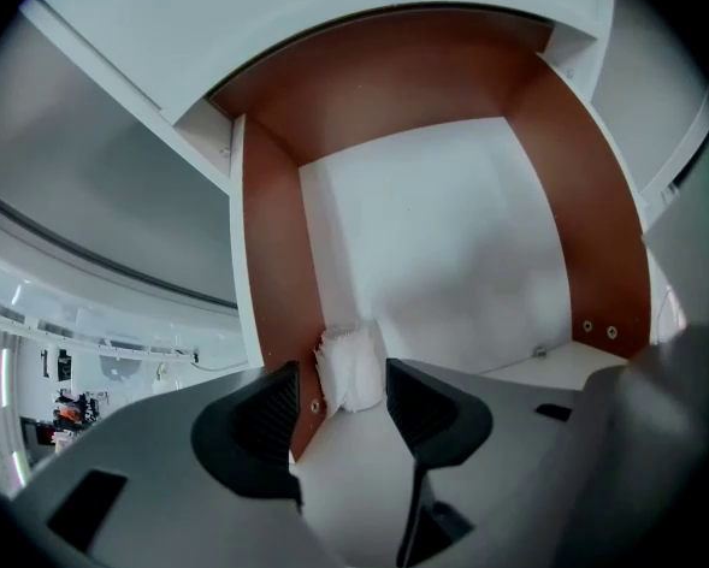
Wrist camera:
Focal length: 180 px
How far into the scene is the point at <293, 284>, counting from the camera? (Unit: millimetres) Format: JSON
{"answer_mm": 139}
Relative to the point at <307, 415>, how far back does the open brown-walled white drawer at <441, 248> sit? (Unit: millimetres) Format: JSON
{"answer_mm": 44}
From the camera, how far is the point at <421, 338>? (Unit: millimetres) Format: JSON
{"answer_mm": 166}
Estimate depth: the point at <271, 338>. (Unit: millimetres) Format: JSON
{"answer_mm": 103}
